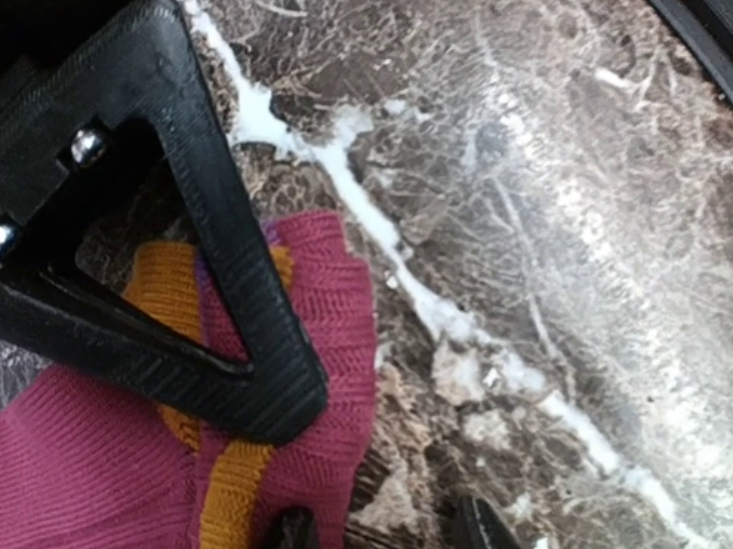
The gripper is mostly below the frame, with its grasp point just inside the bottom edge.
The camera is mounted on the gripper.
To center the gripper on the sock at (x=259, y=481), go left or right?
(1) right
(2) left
(2) left
